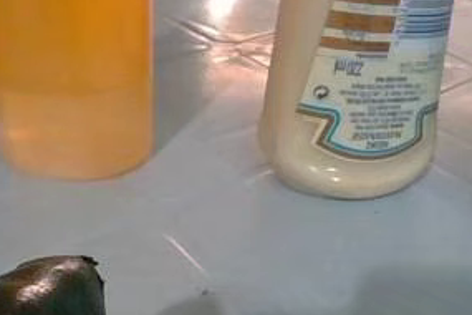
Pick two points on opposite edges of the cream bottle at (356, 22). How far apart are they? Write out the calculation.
Real size ≈ 5.0 cm
Edges: (277, 14), (447, 32)
Size in the image = √((447 − 277)² + (32 − 14)²) = 171 px
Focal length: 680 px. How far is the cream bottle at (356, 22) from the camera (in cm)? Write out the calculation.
Depth = focal length × real size / size in the image = 680 × 5.0 / 171 = 19.9 cm
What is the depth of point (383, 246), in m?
0.20
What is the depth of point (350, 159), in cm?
21.0
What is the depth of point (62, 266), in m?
0.09
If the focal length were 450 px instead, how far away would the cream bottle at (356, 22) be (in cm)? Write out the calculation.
Depth = focal length × real size / size in the image = 450 × 5.0 / 171 = 13.2 cm
